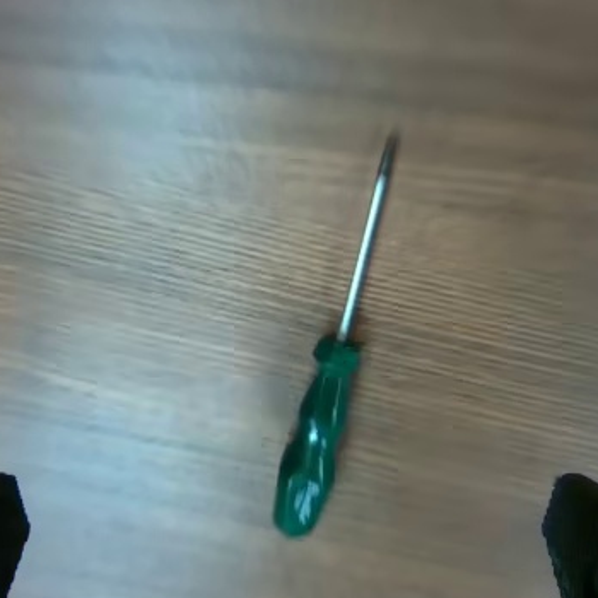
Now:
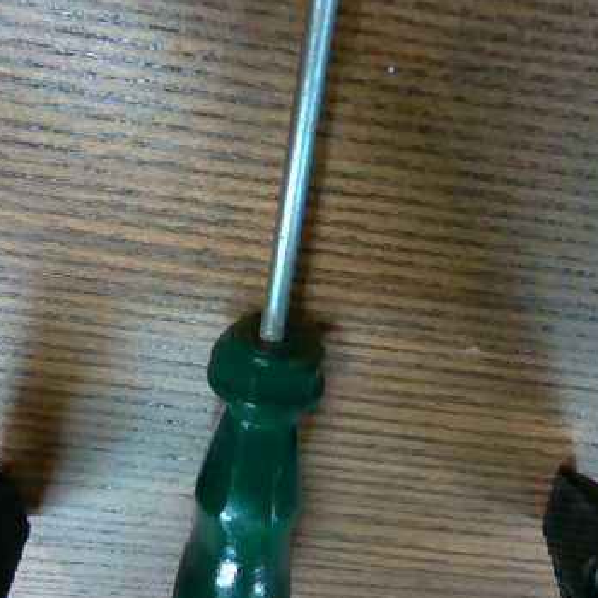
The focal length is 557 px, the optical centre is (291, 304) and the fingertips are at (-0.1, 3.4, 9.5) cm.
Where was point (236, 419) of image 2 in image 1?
[322, 373]
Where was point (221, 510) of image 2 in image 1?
[314, 420]
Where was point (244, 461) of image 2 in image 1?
[326, 397]
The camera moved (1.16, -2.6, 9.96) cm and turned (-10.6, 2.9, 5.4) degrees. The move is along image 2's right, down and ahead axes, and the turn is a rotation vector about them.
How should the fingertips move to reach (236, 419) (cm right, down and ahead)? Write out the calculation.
Match in image 1: (322, 373)
Lens distortion: small
Without the rotation = (322, 373) rotated by (10.6, -2.9, -5.4) degrees = (295, 268)
Parallax in y = 268 - 419 = -151 px
Pixels from centre = 268 - 304 = -36 px
Depth = (focal length * move down - pixels from centre * move ahead) / parallax = (557 * (-2.6) - (-36) * 9.96) / (-151) = (-1448.2 - (-358.56)) / (-151) = -1089.64 / (-151) = 7.2 cm
Right of the camera = (x - centre x) * depth / focal length = (236 - 291) * 7.2 / 557 = -0.7 cm
Down from the camera = (y - centre y) * depth / focal length = (419 - 304) * 7.2 / 557 = 1.5 cm
Offset = (right, down, depth) - fingertips = (-0.7, 1.5, 7.2) - (-0.1, 3.4, 9.5) = (-0.6, -1.9, -2.3) cm
Between the fingers? no
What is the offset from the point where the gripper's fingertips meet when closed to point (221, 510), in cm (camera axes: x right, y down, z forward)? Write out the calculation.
Match in image 1: (314, 420)
Lens distortion: small
Without the rotation = (314, 420) rotated by (10.6, -2.9, -5.4) degrees = (291, 314)
Parallax in y = 314 - 510 = -196 px
Pixels from centre = 314 - 304 = 10 px
Depth = (focal length * move down - pixels from centre * move ahead) / parallax = (557 * (-2.6) - 10 * 9.96) / (-196) = (-1448.2 - 99.6) / (-196) = -1547.8 / (-196) = 7.9 cm
Right of the camera = (x - centre x) * depth / focal length = (221 - 291) * 7.9 / 557 = -1.0 cm
Down from the camera = (y - centre y) * depth / focal length = (510 - 304) * 7.9 / 557 = 2.9 cm
Offset = (right, down, depth) - fingertips = (-1.0, 2.9, 7.9) - (-0.1, 3.4, 9.5) = (-0.9, -0.5, -1.6) cm
Between the fingers? maybe
